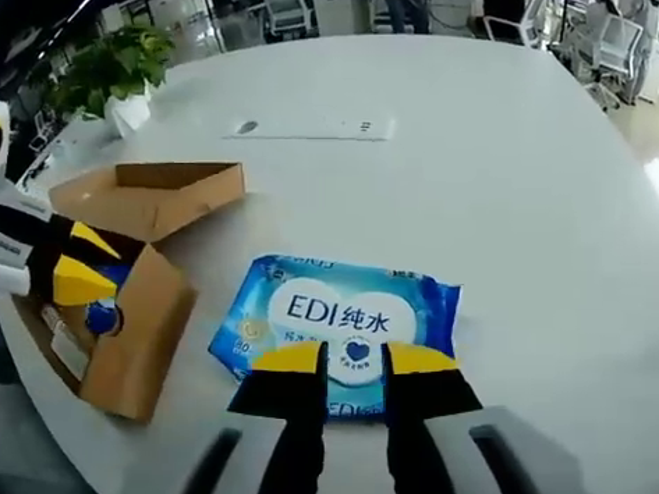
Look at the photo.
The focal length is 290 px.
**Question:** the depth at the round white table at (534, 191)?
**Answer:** 28.1cm

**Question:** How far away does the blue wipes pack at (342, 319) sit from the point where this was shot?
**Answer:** 20.8cm

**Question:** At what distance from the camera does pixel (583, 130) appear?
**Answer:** 32.9cm

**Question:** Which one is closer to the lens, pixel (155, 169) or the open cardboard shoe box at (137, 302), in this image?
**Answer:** the open cardboard shoe box at (137, 302)

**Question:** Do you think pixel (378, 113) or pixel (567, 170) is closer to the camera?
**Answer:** pixel (567, 170)

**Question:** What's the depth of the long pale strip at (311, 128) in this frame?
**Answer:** 43.4cm

